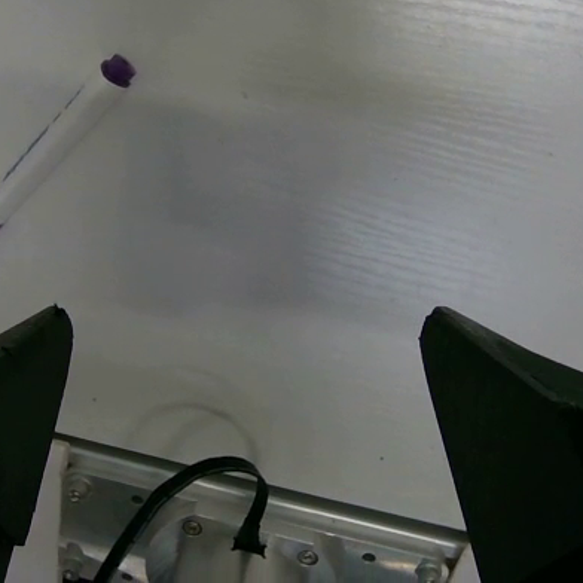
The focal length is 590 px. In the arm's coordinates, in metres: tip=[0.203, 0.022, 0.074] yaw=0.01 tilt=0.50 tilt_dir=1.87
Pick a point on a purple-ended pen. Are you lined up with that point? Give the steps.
Purple-ended pen: at (39, 159)
Where the gripper would land: (283, 202)
Gap right in the image ≈ -0.099 m
Gap up in the image ≈ 0.016 m
Image right, in the arm's axes = (cos(yaw), sin(yaw)) = (cos(0.01), sin(0.01)) = (1.000, 0.010)
Image up, in the arm's axes = (-sin(yaw), cos(yaw)) = (-0.010, 1.000)
Move = gap right · image right + gap up · image up = -0.099 · (1.000, 0.010) + 0.016 · (-0.010, 1.000) = (-0.099, 0.015) m
Target = tip + move = (0.203, 0.022) + (-0.099, 0.015) = (0.104, 0.037) m
Length of the move = √((-0.099)² + 0.015²) = 0.100 m
Lined up (within 0.02 m)? 0.100 ≥ 0.02, so no
